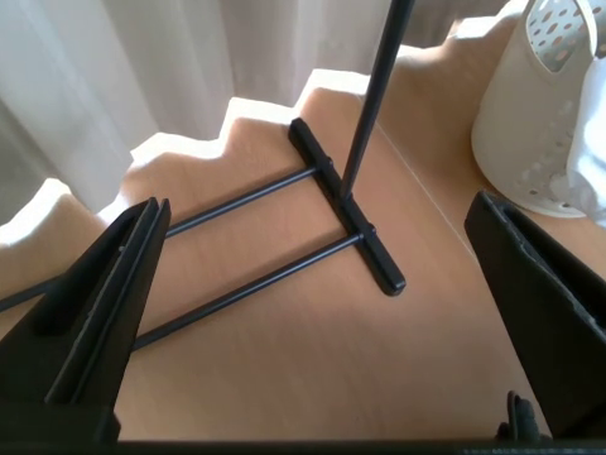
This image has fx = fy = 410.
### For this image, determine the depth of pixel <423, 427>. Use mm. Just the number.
667

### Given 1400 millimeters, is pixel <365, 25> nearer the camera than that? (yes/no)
yes

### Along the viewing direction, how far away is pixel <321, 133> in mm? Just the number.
893

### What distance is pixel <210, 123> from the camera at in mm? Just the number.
787

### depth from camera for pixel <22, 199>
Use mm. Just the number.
728

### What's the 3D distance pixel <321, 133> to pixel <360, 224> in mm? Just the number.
242

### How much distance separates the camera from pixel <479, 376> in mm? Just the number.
704

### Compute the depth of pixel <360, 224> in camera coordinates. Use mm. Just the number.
770

